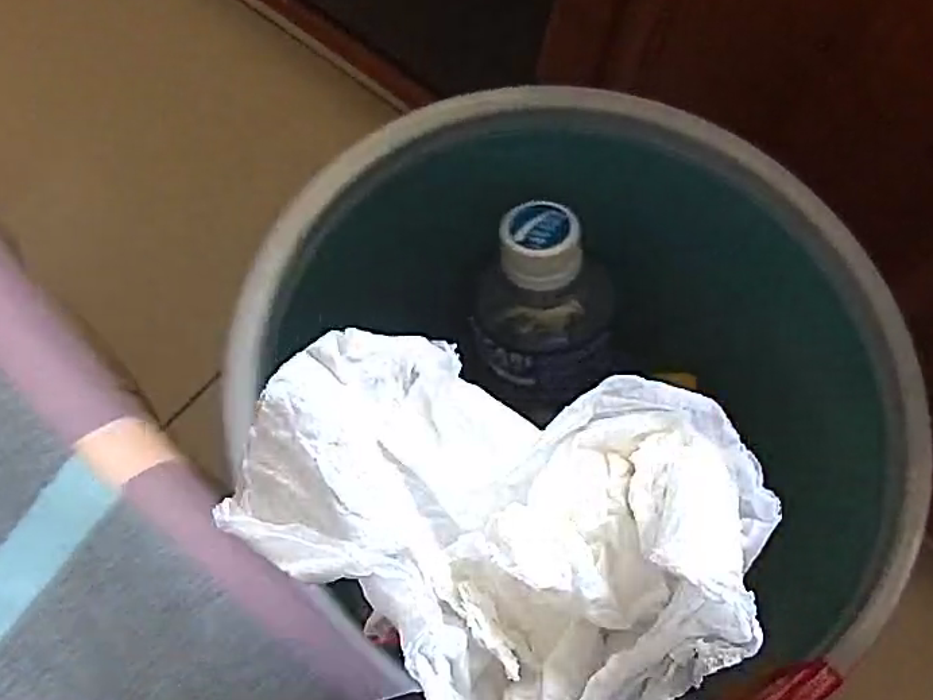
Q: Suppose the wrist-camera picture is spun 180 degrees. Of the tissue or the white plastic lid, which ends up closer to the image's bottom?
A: the white plastic lid
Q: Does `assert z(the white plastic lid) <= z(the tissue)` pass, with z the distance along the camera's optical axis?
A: no
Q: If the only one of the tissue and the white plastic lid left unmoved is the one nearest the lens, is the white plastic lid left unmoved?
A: no
